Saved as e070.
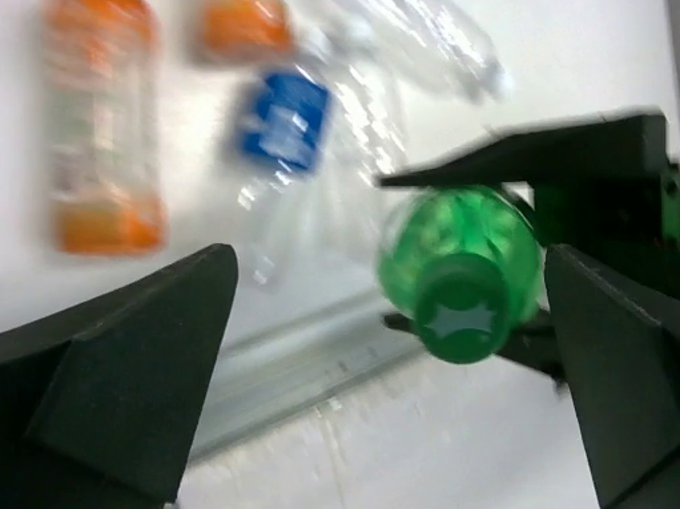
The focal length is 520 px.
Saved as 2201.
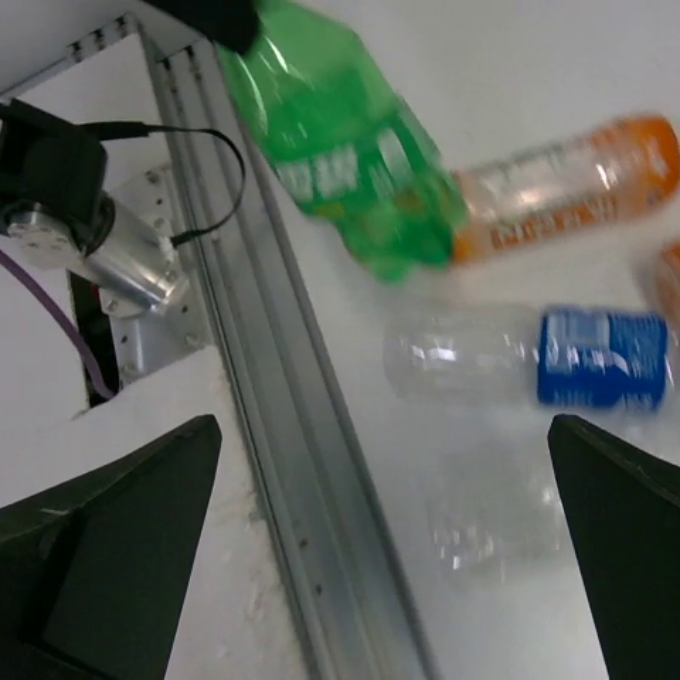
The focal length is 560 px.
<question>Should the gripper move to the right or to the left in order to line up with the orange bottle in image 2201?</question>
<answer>right</answer>
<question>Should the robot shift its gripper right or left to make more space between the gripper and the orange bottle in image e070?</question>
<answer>right</answer>
